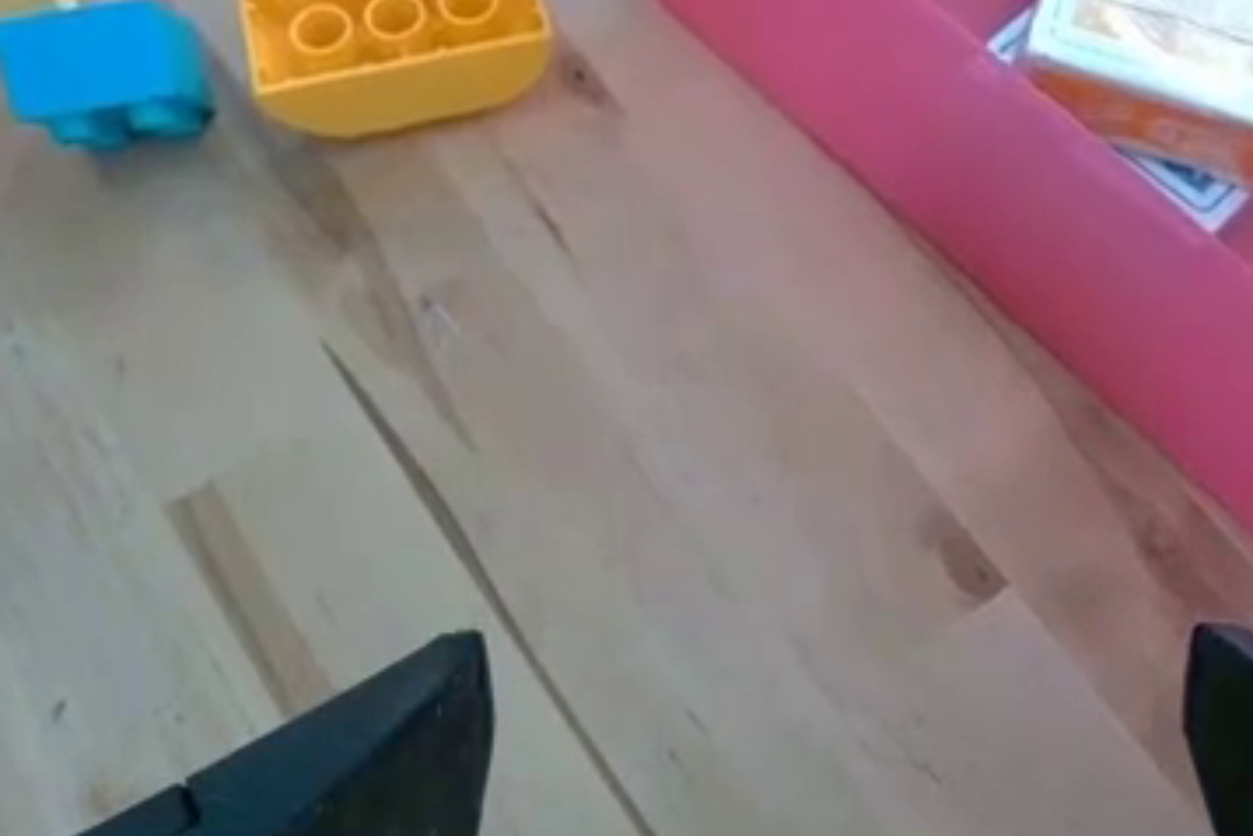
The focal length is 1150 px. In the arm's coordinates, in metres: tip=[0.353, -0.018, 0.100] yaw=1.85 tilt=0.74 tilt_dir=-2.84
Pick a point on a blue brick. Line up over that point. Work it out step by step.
Blue brick: pixel (106, 75)
Spot straight below the gripper: (826, 827)
Offset right in the image ~ -0.144 m
Offset up in the image ~ 0.142 m
Image right, in the arm's axes = (cos(yaw), sin(yaw)) = (cos(1.85), sin(1.85)) = (-0.276, 0.961)
Image up, in the arm's axes = (-sin(yaw), cos(yaw)) = (-0.961, -0.276)
Move = offset right * image right + offset up * image up = -0.144 * (-0.276, 0.961) + 0.142 * (-0.961, -0.276) = (-0.097, -0.178) m
Target = tip + move = (0.353, -0.018) + (-0.097, -0.178) = (0.256, -0.196) m
Length of the move = sqrt((-0.097)**2 + (-0.178)**2) = 0.203 m
Lined up before the move (within 0.02 m)? 0.203 >= 0.02, so no
